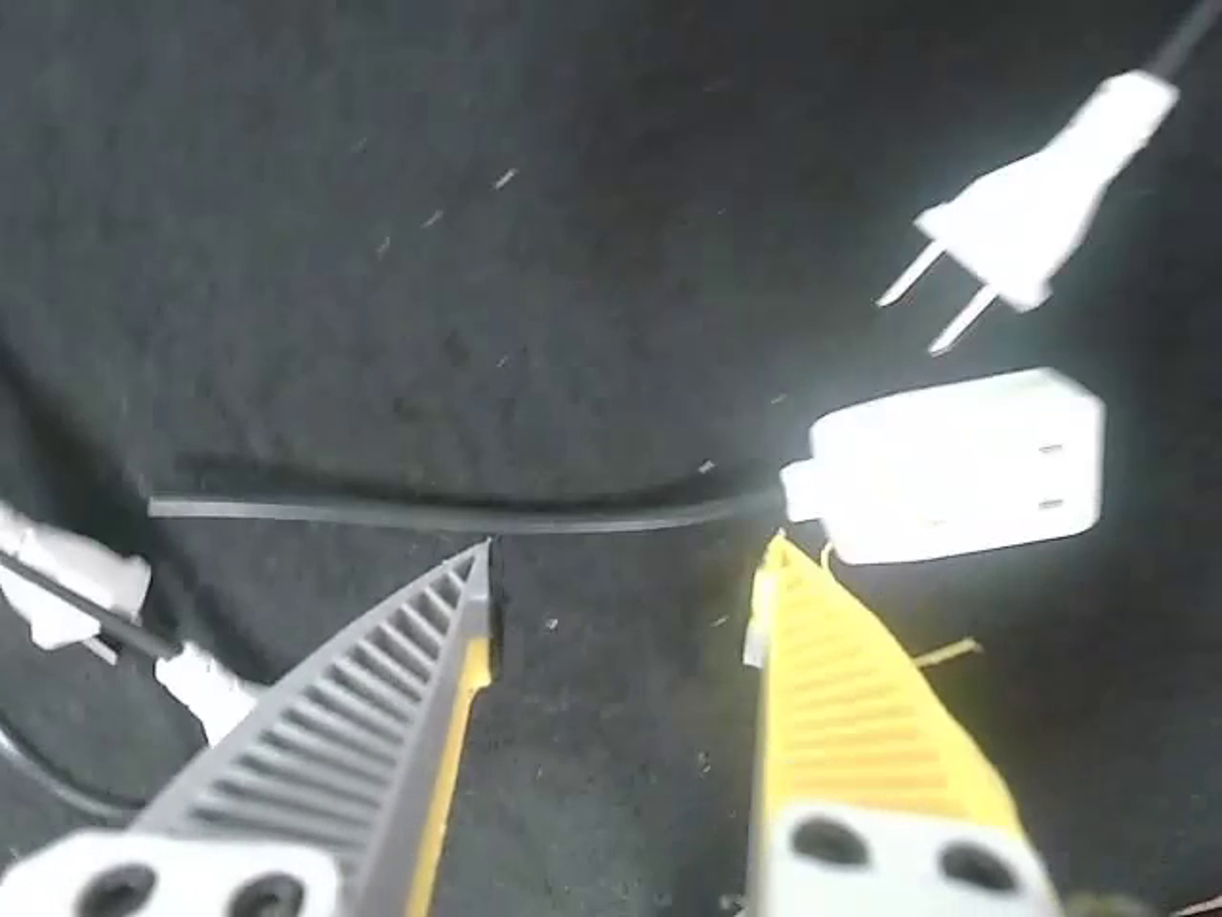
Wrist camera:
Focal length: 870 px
To grasp the white plug near [982, 463], the gripper must open about 33 millimetres.
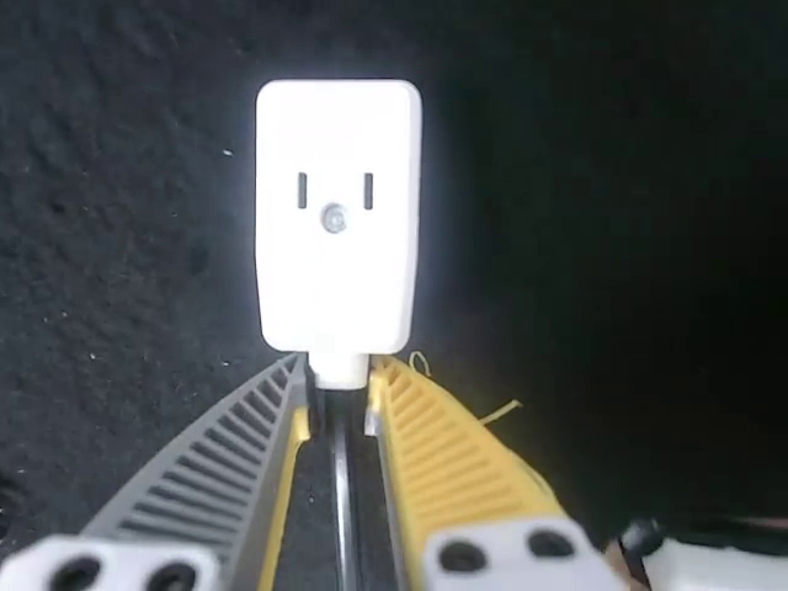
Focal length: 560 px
To grasp the white plastic outlet socket block near [337, 140], the gripper must open about 31 millimetres.
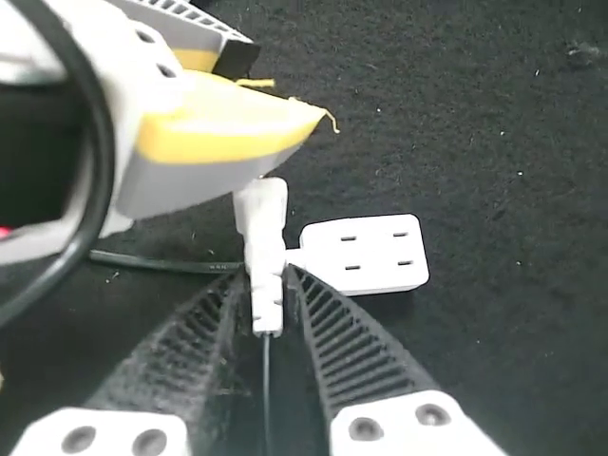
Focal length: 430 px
To grasp the outlet, the gripper must open about 31 millimetres.
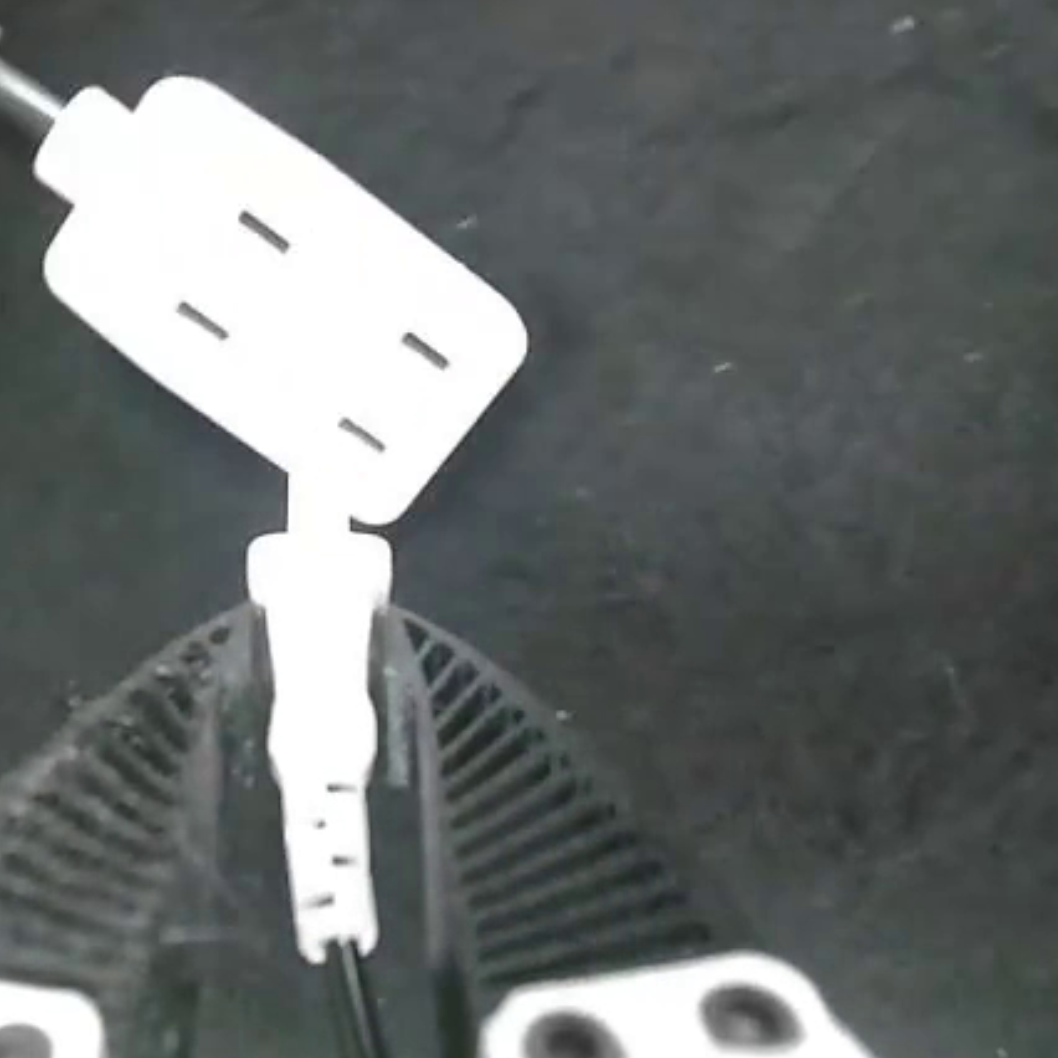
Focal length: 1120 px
To grasp the white rectangular plastic socket block near [224, 257], the gripper must open about 32 millimetres.
